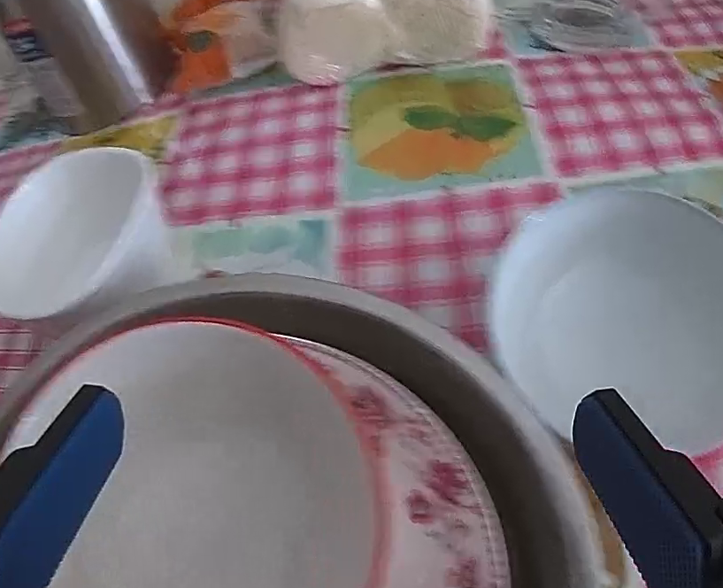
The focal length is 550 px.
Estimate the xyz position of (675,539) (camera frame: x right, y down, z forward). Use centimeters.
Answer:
(4.8, 3.9, 6.7)

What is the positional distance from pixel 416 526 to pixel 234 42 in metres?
0.338

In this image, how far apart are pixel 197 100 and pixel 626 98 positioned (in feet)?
1.002

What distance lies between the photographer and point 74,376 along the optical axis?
0.484 feet

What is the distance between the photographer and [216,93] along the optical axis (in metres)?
0.378

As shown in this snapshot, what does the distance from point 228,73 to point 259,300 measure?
241 millimetres

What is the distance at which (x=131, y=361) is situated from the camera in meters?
0.153

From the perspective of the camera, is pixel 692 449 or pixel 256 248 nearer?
pixel 692 449

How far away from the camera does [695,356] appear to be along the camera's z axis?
0.602ft

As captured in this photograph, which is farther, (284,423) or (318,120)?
(318,120)

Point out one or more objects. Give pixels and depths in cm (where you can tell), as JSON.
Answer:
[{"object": "floral plate", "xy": [448, 563], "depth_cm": 15.4}, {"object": "red-rimmed bowl", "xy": [192, 526]}, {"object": "round white bowl", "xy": [635, 314], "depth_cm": 20.0}, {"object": "steel basin", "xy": [519, 448], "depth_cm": 15.5}]

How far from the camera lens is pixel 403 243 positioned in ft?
0.895

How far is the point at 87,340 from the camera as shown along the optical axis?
19.5 cm

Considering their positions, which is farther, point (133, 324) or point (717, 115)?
point (717, 115)

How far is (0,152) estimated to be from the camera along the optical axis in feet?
1.340

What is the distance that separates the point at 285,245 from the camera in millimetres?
287

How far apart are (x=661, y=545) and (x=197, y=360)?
0.130m

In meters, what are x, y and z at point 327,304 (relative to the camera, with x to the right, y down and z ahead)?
(-0.012, 0.004, 0.192)
